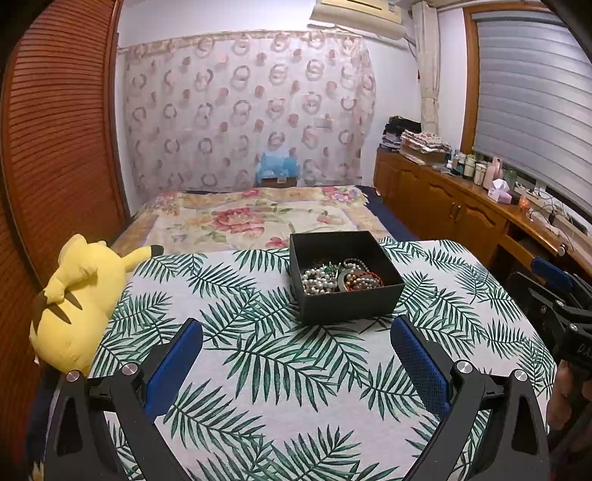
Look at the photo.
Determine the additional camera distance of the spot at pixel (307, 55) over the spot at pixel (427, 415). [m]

1.43 m.

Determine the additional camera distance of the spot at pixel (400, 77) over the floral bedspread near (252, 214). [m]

0.54 m.

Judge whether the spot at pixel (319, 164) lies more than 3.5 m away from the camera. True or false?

False.

